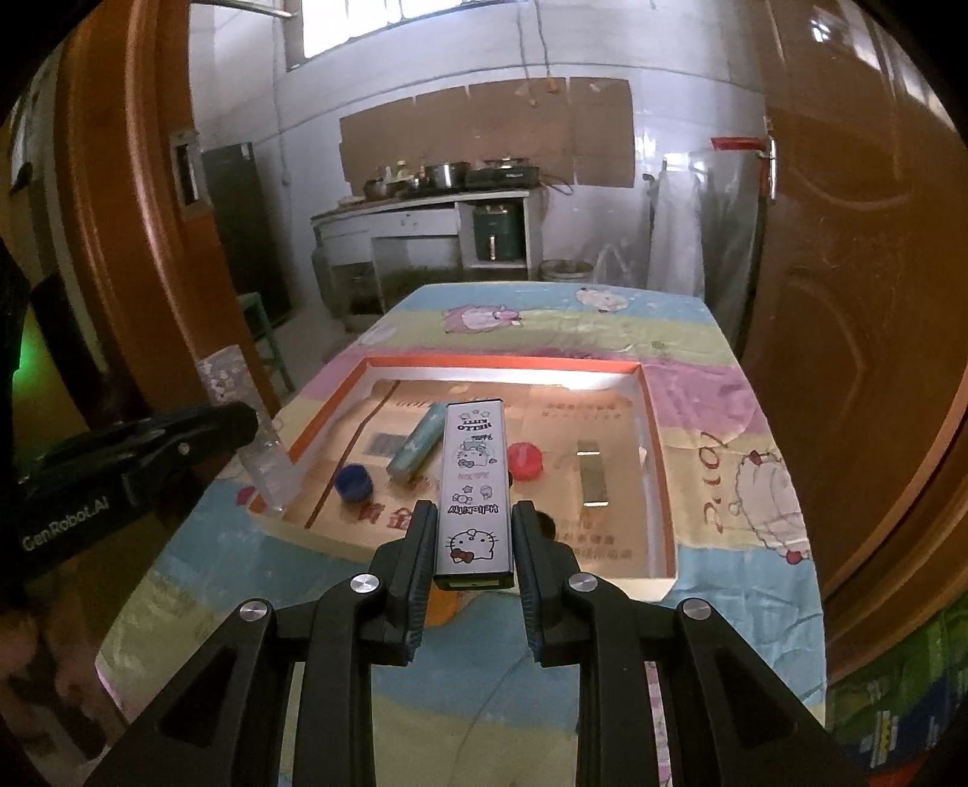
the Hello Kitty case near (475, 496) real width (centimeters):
2.3
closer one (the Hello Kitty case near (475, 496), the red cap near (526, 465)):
Hello Kitty case
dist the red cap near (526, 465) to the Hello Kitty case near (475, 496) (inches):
6.1
